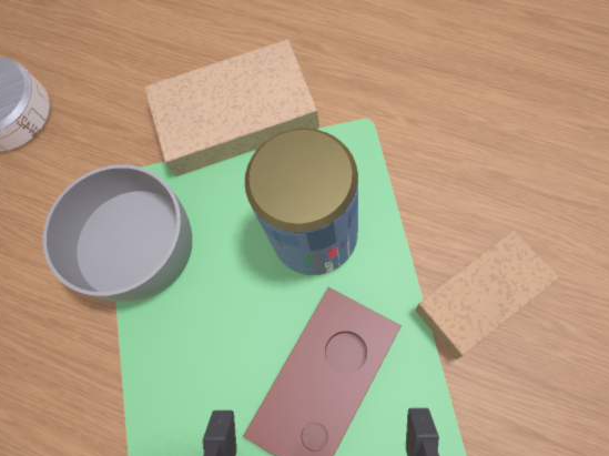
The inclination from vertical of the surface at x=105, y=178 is 2°.
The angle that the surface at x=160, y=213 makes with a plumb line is 90°.
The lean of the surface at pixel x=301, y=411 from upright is 90°.
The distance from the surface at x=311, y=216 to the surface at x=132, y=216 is 0.20 m.
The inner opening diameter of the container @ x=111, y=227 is 0.10 m.
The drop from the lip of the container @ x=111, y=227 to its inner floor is 0.04 m.
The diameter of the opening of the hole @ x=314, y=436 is 0.02 m.
